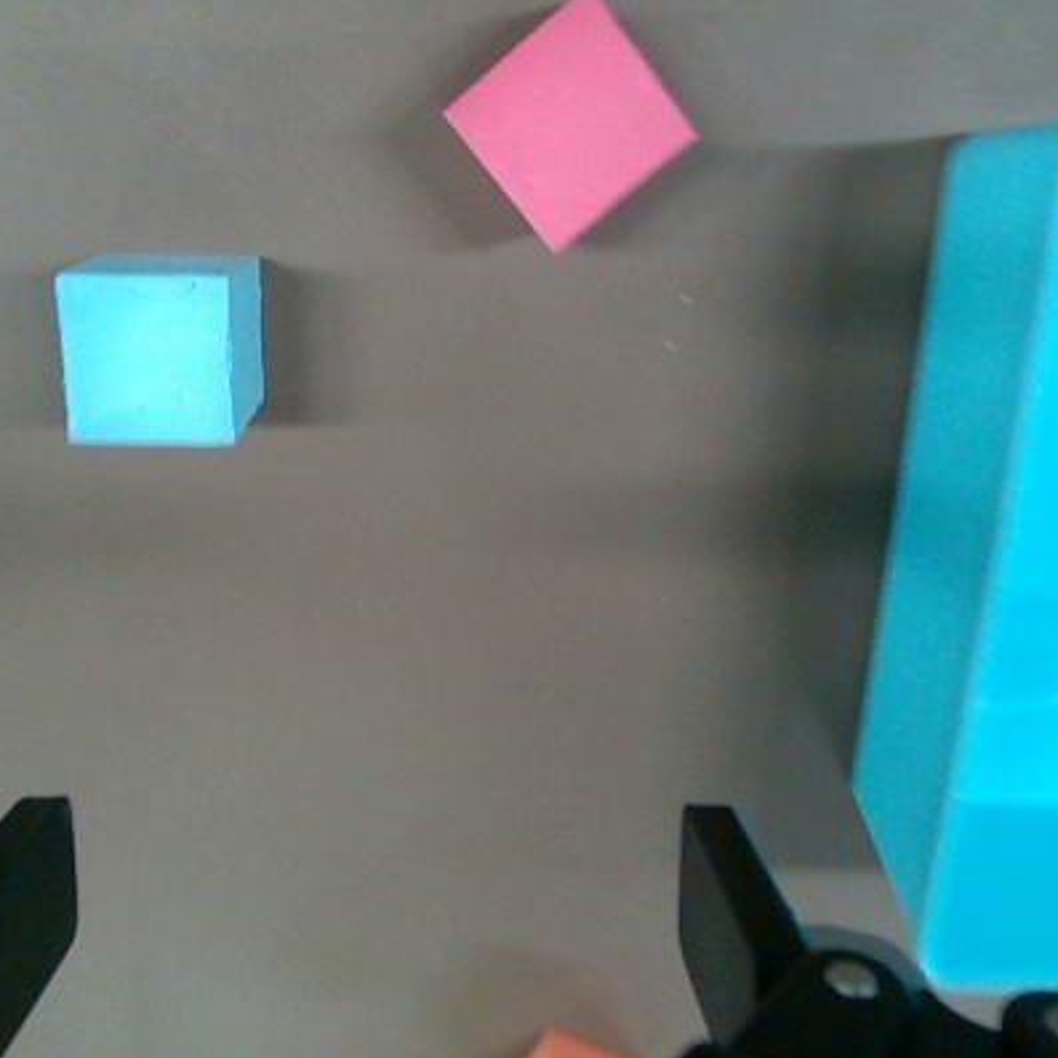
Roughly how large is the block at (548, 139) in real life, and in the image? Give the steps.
True span: about 6.0 cm
Edge pixels: (497, 182), (643, 61)
Span in the image = sqrt((643 - 497)^2 + (182 - 61)^2) = 190 px
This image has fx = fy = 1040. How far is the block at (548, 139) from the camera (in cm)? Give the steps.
Depth = focal length * true span / span in the image = 1040 * 6.0 / 190 = 32.8 cm
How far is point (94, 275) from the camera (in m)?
0.353
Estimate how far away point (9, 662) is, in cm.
46.4
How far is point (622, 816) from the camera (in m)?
0.491
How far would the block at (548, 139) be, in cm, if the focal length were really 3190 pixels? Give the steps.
Depth = focal length * true span / span in the image = 3190 * 6.0 / 190 = 100.7 cm
